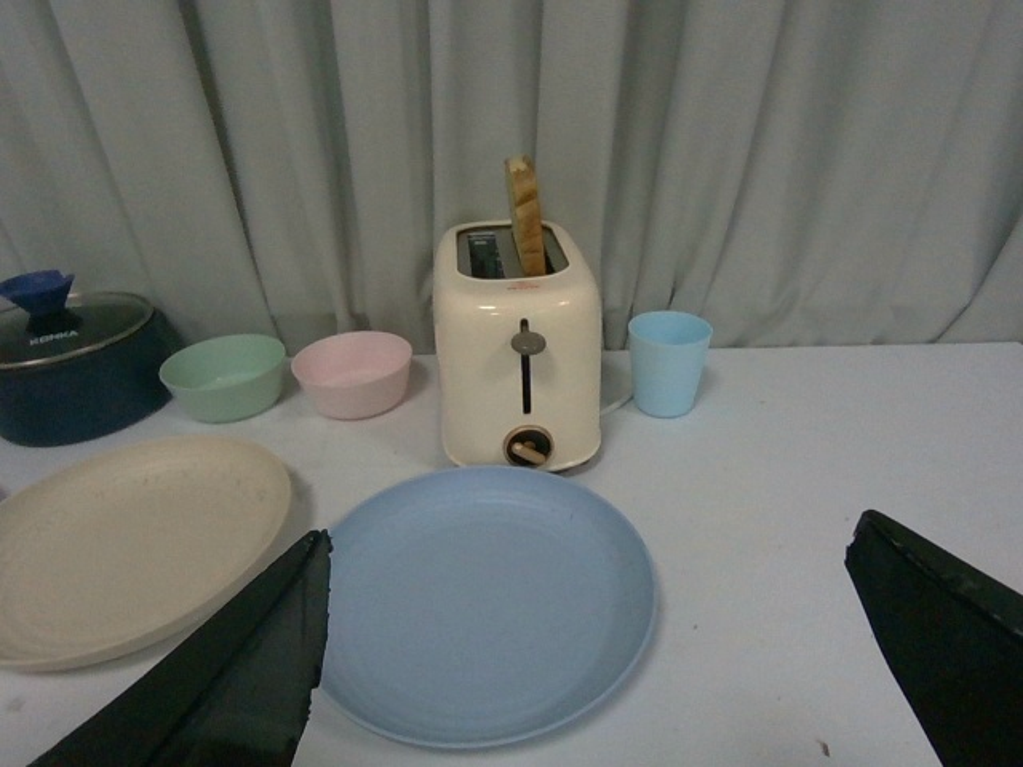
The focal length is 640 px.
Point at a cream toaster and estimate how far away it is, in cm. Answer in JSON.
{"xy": [517, 336], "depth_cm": 44.8}
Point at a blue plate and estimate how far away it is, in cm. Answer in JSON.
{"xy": [496, 592], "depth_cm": 41.8}
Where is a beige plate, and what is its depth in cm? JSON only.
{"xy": [130, 544], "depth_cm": 46.5}
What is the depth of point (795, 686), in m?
0.360
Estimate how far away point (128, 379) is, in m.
0.600
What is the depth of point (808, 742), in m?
0.332
